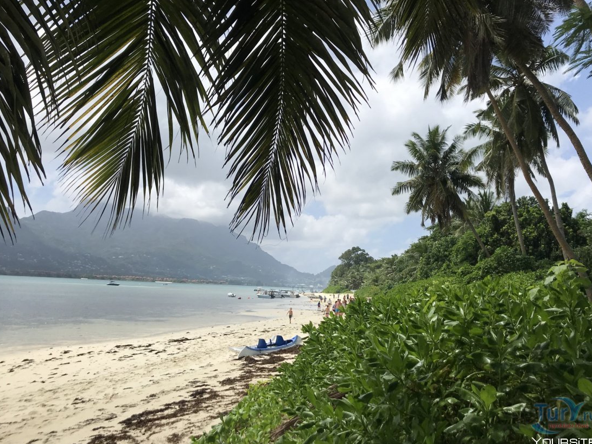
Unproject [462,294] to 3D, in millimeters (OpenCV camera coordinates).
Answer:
(954, 412, 2043)

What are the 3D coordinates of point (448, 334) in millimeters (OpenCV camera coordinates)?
(660, 485, 1548)

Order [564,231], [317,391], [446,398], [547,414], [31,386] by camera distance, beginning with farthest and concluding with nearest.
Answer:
[564,231] > [31,386] > [317,391] > [446,398] > [547,414]

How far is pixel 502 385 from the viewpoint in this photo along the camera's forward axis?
1.30 m

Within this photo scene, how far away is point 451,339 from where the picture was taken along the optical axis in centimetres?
152

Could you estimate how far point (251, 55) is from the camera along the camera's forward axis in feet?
4.01

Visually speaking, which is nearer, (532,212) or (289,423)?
(289,423)

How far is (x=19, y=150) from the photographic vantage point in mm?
820

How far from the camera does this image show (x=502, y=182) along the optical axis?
20001mm

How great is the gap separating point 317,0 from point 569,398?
1467 mm

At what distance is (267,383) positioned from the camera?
15.9 feet

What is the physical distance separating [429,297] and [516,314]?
3.28 feet

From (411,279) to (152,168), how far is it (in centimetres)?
2838

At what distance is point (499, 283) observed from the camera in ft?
7.34

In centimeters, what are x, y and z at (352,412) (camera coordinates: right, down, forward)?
(21, 72, 135)

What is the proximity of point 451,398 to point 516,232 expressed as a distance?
22538 millimetres

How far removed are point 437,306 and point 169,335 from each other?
19484mm

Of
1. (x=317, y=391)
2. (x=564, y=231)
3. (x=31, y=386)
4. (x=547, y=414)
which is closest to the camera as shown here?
(x=547, y=414)

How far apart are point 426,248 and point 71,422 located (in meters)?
30.2

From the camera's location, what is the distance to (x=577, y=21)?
3367 millimetres

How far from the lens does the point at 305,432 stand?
142 centimetres

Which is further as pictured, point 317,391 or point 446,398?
point 317,391

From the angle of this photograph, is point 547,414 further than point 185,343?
No
